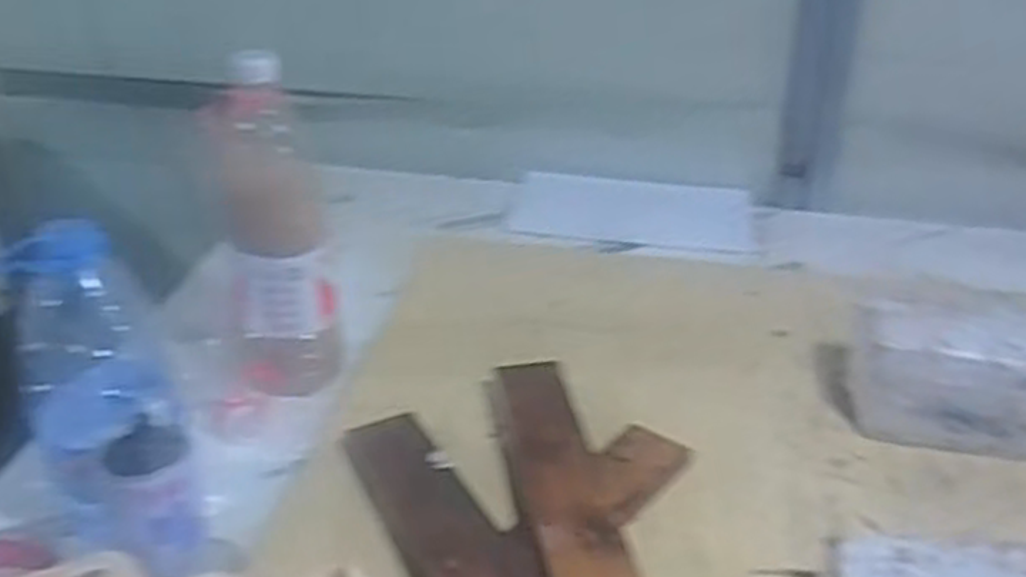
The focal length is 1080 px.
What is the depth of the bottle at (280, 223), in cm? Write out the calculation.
Edge pixels: (247, 50), (296, 397)
True span: about 30.0 cm
Apparent span = sqrt((296 - 247)^2 + (397 - 50)^2) = 350 px
Depth = focal length * true span / apparent span = 1080 * 30.0 / 350 = 92.6 cm
